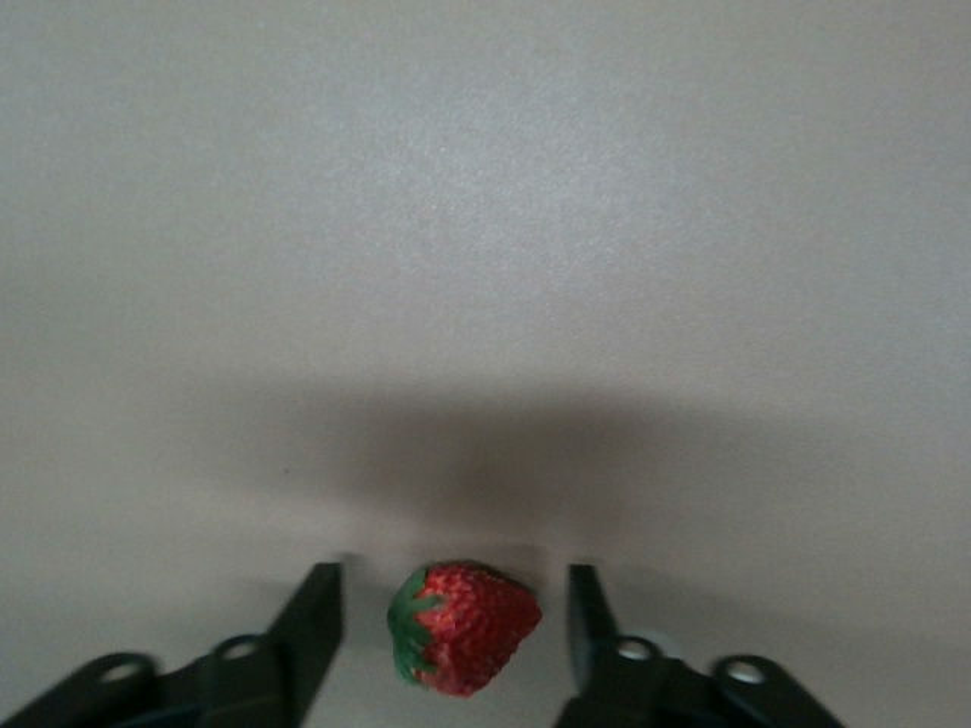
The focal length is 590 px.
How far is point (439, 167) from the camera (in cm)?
15.1
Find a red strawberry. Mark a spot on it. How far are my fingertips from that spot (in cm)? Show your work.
Where the fingertips would meet: at (453, 592), depth ≈ 16.4 cm
Red strawberry: at (460, 618), depth ≈ 14.4 cm
Ahead = object depth - fingertip depth = 14.4 - 16.4 = -2.0 cm
Right of the fingertips ≈ 0.3 cm
Down from the fingertips ≈ -0.1 cm
Total distance = sqrt(ahead^2 + right^2 + down^2) = sqrt((-2.0)^2 + 0.3^2 + (-0.1)^2) = 2.0 cm
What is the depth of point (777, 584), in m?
0.16
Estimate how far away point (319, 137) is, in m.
0.15
